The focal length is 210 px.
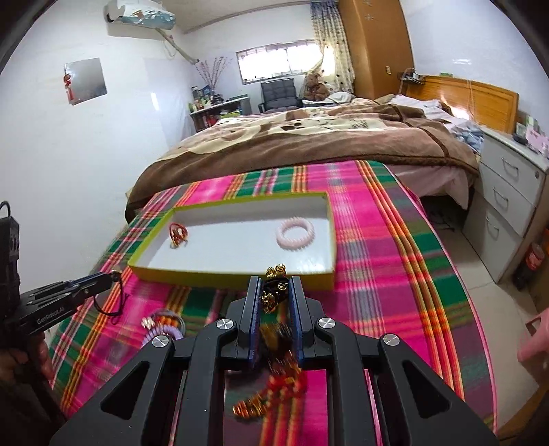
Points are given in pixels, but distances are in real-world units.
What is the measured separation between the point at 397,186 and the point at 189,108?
2.840 meters

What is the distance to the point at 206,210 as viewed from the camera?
1.154 ft

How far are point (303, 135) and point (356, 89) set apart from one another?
211.9cm

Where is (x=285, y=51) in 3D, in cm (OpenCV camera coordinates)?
(18.0, -243.9, 211.5)

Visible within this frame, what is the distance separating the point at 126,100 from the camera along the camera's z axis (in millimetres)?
1293

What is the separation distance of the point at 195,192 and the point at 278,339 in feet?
1.367

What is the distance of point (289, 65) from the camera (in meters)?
2.250

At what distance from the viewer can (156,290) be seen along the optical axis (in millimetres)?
249

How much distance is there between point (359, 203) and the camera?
31.8 centimetres

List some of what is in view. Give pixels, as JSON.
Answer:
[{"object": "purple coil tie", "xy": [161, 329]}, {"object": "gold-beaded bracelet", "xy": [275, 295]}]

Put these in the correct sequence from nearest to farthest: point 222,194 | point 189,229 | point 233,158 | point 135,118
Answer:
point 189,229 → point 222,194 → point 233,158 → point 135,118

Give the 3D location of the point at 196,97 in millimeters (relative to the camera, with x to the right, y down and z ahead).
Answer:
(-1064, -1851, 2400)

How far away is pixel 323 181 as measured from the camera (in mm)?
397

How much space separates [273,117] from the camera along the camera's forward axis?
1.356m

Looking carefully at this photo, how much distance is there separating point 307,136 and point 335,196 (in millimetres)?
644

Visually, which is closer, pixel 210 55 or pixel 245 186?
pixel 245 186

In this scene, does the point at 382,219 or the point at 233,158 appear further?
the point at 233,158

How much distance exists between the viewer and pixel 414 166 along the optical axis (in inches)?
25.26
